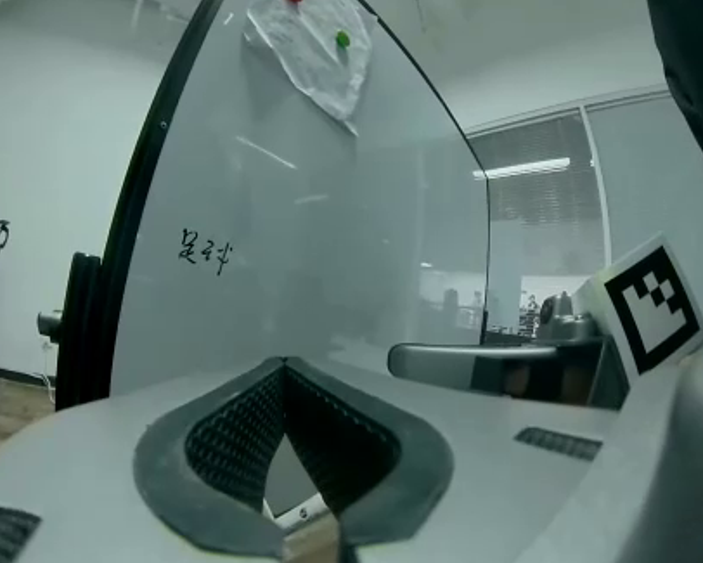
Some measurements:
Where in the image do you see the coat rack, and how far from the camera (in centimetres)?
This photo doesn't show any coat rack.

Can the camera see the whiteboard right now?
yes

